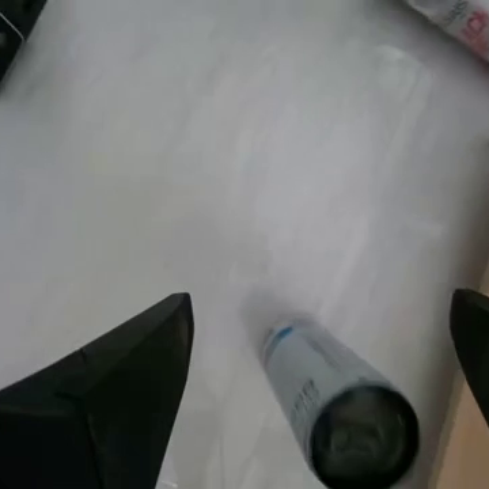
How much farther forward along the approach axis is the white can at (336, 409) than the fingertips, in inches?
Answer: 2.6 in.
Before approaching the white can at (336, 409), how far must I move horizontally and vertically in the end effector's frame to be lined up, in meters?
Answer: 0.016 m to the right, 0.086 m down.
